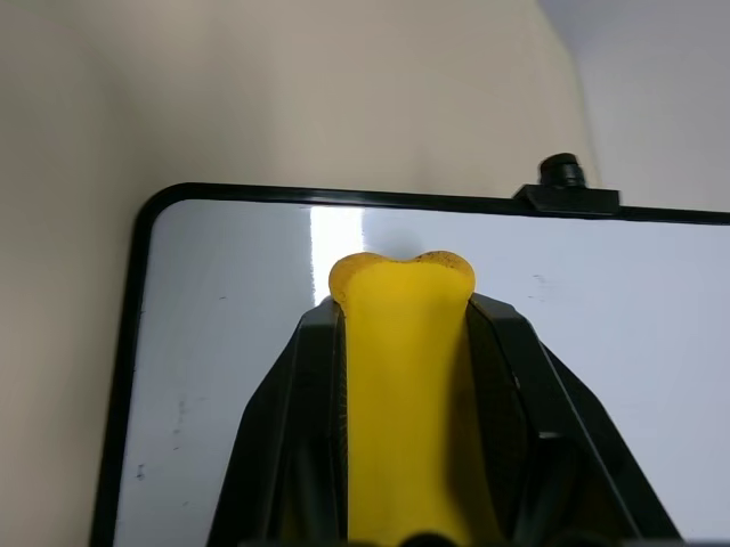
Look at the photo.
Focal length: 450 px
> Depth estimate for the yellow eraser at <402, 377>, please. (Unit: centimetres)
8.8
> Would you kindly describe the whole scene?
A whiteboard with a black frame and a rounded corner stands against a plain, pale background. In the foreground, the dark fingers of a gripper hold a smooth yellow object between them. A bright reflection and a few faint marks show on the board, and a black fitting with a round knob sits on its top edge.
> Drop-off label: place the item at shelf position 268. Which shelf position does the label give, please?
Shelf position 268
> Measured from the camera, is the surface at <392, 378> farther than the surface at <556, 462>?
Yes.
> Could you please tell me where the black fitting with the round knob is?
It is on the top edge of the whiteboard's frame.
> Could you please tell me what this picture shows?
A black gripper holds a yellow object with a two-lobed end in front of a black-framed whiteboard.
